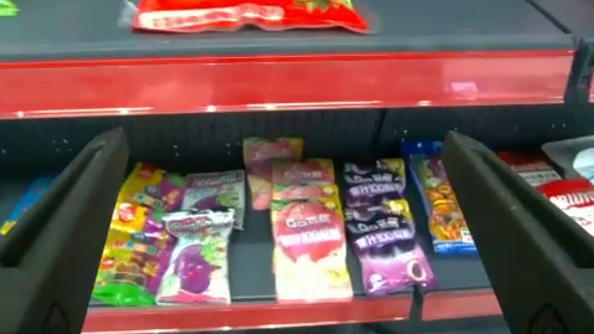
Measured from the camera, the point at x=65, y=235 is 8.0cm away.
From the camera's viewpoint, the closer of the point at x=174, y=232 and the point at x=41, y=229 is the point at x=41, y=229.
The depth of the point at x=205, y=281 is 58.4cm.
